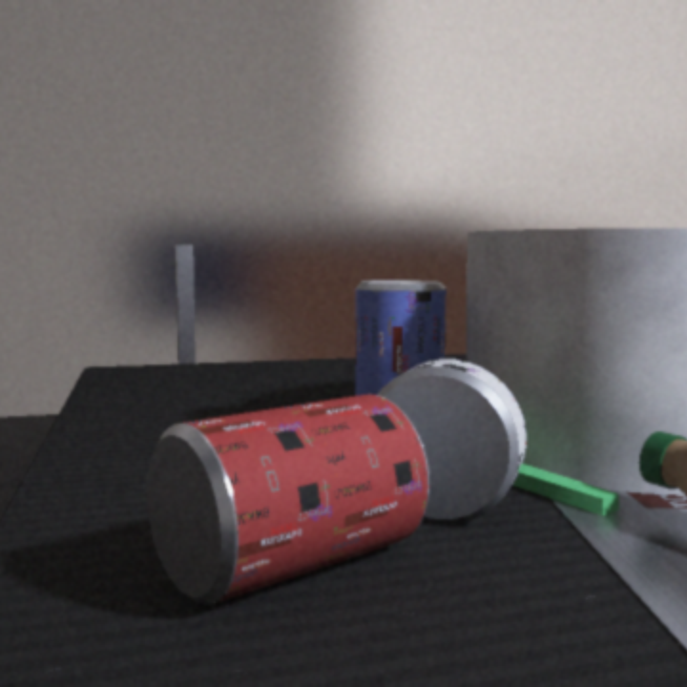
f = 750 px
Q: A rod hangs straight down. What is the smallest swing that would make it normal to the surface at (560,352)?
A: about 89°
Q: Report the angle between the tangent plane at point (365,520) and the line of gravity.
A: about 12°
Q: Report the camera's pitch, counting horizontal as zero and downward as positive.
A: about 7°
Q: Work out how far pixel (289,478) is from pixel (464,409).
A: about 12.0cm
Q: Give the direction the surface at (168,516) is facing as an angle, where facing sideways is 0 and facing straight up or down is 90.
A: about 0°
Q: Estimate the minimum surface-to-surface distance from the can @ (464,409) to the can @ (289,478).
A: about 1.3cm
